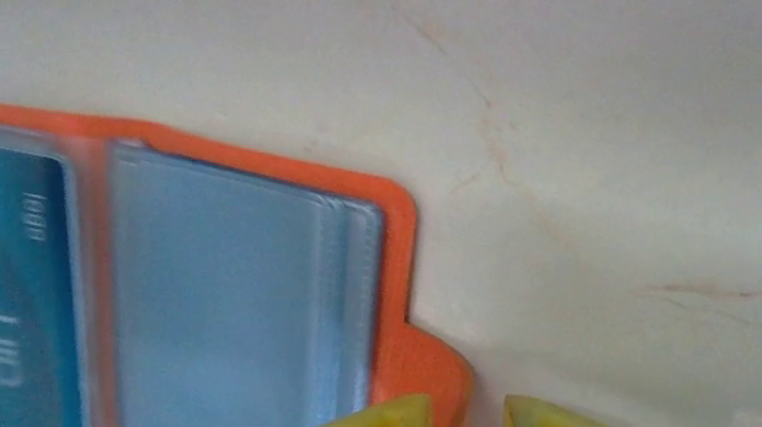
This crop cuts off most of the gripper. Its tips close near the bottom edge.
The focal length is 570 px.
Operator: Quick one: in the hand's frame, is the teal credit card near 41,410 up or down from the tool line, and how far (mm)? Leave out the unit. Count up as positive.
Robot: -41
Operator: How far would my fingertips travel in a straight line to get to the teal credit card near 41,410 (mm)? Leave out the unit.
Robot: 128
